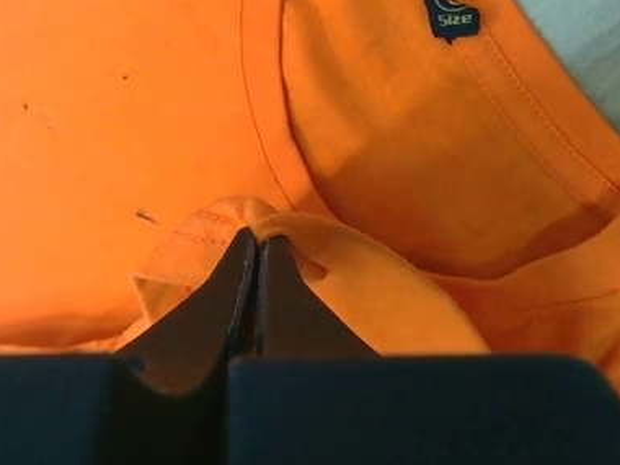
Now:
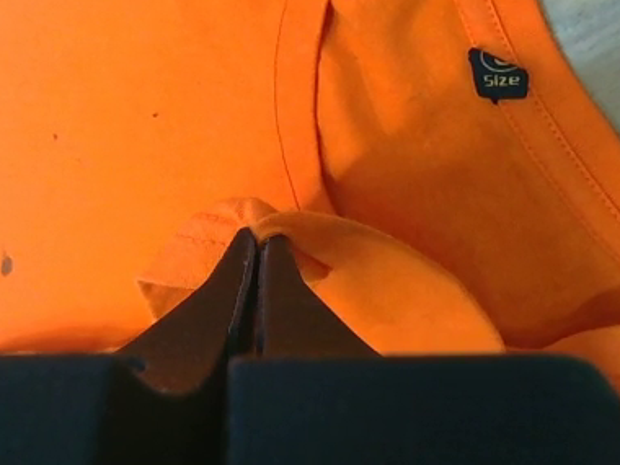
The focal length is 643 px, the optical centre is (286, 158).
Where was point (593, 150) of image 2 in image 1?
[542, 84]
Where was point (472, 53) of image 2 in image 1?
out of view
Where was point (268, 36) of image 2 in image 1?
out of view
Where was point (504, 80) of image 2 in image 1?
[458, 19]
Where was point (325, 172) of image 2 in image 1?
[291, 122]
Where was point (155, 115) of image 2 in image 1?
[125, 77]
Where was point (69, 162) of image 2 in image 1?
[40, 131]
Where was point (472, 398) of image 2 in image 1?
on the gripper
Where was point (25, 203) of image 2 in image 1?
out of view
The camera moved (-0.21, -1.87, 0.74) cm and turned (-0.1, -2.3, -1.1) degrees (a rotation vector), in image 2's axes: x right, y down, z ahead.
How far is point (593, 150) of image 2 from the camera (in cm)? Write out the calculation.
Match in image 1: (542, 84)
Lens distortion: small
Corrected for the turn = (542, 84) rotated by (0.1, 2.3, 1.1) degrees = (574, 87)
Shift in y = 87 − 150 = -63 px
Pixels from centre = 87 − 158 = -71 px
Depth = (focal length × move down − pixels from centre × move ahead) ÷ shift = (643 × (-1.87) − (-71) × 0.74) ÷ (-63) = (-1202.41 − (-52.54)) ÷ (-63) = -1149.87 ÷ (-63) = 18.3 cm
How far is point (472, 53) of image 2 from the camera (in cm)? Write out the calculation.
Match in image 1: out of view, so can't triangulate
Depth ≈ 18.9 cm
